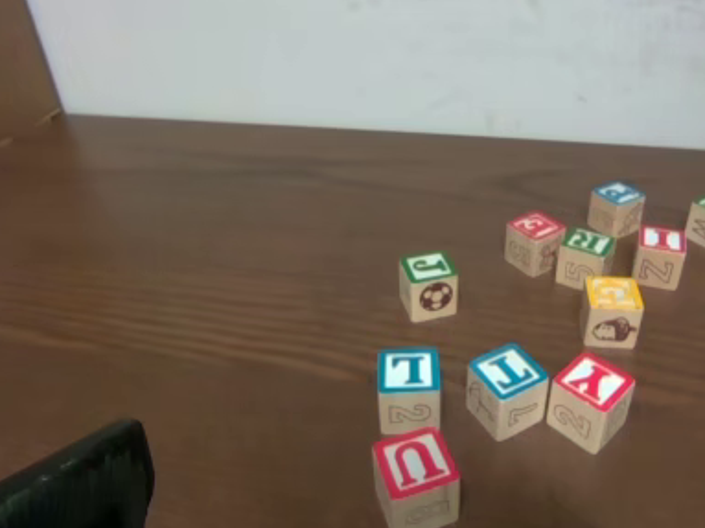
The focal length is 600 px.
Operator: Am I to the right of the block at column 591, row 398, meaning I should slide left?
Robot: No.
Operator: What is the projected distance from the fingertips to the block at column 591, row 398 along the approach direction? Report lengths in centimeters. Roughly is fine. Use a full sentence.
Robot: Along the tool axis, the block at column 591, row 398 sits beyond the tool tip by 15cm.
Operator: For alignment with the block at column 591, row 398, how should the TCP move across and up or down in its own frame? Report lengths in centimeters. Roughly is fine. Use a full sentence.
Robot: The sideways and vertical offset from the gripper's axis to the block at column 591, row 398 is 8cm right and 12cm down.
